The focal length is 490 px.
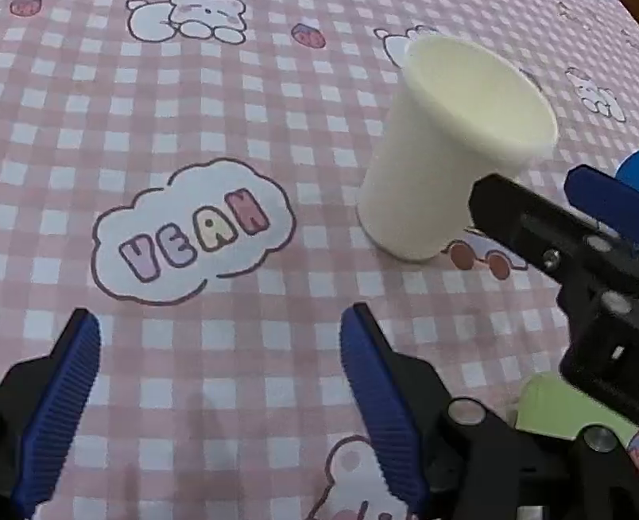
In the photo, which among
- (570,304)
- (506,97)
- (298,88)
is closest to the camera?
(570,304)

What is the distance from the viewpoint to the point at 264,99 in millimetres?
260

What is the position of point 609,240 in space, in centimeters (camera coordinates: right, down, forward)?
(7.6, -0.2, 11.1)

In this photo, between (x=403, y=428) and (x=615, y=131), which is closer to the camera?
(x=403, y=428)

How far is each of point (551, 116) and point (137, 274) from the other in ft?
0.61

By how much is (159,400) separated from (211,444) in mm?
26

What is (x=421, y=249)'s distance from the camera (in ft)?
0.75

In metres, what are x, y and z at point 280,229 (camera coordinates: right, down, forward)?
(-0.018, -0.014, 0.225)

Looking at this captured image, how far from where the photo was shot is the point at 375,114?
283 mm

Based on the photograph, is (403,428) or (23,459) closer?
(23,459)

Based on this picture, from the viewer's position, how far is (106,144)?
0.707 feet

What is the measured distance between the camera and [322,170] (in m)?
0.25

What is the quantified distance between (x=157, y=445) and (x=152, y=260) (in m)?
0.08

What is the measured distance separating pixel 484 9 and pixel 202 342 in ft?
1.33

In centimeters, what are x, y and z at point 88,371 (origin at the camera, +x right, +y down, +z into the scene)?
(-5.0, 2.6, 9.8)

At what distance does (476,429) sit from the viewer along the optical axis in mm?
80

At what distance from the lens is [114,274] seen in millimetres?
189

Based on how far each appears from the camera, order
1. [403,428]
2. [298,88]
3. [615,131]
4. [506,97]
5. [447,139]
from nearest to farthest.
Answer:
1. [403,428]
2. [447,139]
3. [506,97]
4. [298,88]
5. [615,131]

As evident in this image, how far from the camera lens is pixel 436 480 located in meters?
0.07

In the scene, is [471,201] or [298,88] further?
[298,88]

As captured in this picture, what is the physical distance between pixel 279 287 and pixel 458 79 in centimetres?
11.9

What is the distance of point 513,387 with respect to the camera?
0.747ft

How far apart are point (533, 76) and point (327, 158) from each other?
0.799 ft
